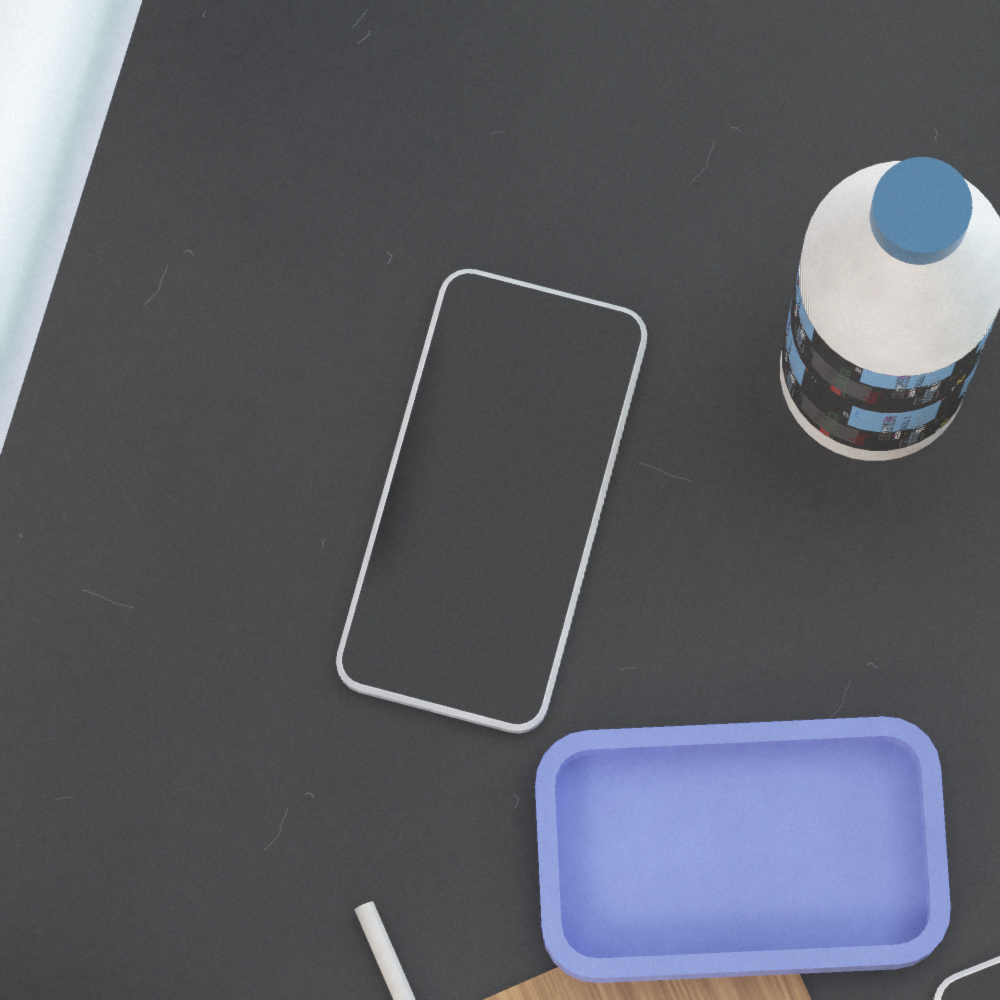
What's the depth of the phone at column 492, row 501 in this frame in m? Leave out the unit. -> 1.41
What's the camera depth reading for the bottle at column 890, row 308 in m? Leave out the unit. -> 1.27
From the camera, how far is point column 526, row 557 in m? Leave out the unit. -> 1.40
